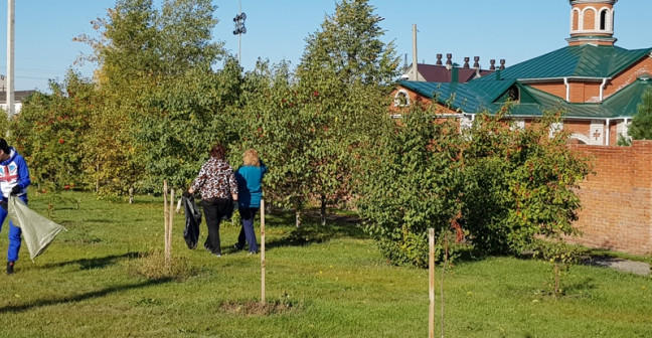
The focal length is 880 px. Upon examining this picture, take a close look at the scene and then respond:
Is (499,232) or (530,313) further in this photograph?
(499,232)

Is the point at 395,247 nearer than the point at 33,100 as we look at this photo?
Yes

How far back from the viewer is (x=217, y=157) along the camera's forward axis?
1357 cm

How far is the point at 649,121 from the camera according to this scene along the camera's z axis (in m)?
30.9

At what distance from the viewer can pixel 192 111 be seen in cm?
1793

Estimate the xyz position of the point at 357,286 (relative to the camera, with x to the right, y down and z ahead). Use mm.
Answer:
(390, 1441, 10847)

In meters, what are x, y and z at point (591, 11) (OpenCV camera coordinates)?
(13.35, -7.93, 44.11)

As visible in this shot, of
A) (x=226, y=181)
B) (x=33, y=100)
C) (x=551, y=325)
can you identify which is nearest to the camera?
(x=551, y=325)

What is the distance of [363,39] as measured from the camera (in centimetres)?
3581

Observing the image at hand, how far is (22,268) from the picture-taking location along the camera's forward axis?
38.0 ft

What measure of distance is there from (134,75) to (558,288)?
25.2m

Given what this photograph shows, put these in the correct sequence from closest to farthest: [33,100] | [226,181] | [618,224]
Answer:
[226,181], [618,224], [33,100]

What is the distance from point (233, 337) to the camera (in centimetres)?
791

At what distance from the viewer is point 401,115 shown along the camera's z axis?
13.0 meters

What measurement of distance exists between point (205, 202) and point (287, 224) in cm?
558

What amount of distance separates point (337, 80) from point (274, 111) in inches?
74.3

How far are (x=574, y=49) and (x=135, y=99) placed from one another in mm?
29591

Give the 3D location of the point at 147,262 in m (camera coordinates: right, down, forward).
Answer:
(-2.22, 1.15, 10.96)

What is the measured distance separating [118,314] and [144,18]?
29609mm

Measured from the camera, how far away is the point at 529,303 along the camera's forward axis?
9.97 metres

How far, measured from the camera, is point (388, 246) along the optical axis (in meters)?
12.9

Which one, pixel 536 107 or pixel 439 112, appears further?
pixel 536 107

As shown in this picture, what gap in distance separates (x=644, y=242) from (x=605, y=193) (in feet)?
4.43
